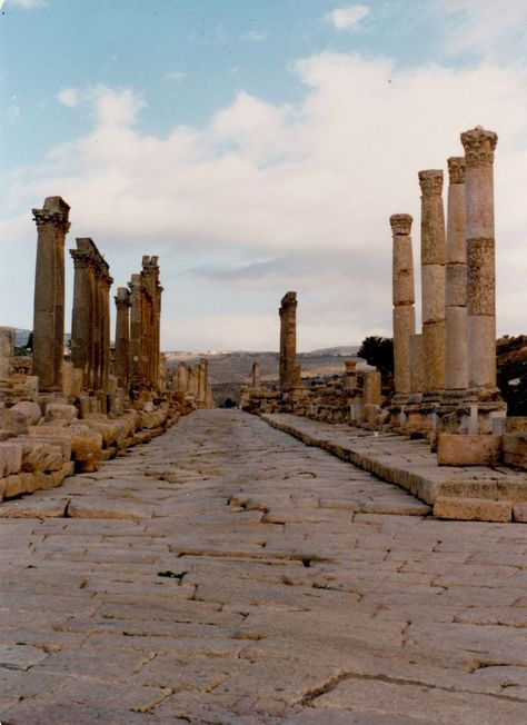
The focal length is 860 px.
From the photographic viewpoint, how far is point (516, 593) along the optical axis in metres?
4.79

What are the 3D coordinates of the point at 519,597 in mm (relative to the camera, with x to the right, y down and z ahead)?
(1398, 1283, 4684)

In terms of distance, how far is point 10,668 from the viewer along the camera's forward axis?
335 cm

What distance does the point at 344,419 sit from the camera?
25.2m

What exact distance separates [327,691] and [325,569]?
234 centimetres

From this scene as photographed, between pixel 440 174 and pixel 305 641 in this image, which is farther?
pixel 440 174

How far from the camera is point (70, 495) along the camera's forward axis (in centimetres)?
888

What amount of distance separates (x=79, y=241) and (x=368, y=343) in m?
37.8

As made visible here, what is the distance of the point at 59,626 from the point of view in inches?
158

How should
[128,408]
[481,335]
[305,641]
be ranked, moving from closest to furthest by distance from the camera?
1. [305,641]
2. [481,335]
3. [128,408]

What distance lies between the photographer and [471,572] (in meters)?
5.34

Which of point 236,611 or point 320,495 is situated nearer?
point 236,611

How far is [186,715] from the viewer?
2.86 metres

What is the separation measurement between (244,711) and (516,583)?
2608 mm

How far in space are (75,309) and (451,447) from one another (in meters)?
16.1

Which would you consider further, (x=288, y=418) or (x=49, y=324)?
(x=288, y=418)

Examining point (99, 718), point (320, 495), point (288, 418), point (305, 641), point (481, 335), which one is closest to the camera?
point (99, 718)

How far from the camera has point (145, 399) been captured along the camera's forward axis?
31.3 meters

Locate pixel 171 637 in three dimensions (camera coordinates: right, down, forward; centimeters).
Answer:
(-41, 123, 383)

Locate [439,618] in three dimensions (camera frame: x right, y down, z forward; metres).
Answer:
(0.88, 1.28, 4.30)

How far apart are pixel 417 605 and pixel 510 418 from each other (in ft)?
24.5

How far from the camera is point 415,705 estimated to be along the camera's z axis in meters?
2.99

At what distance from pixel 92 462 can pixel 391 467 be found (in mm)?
4118
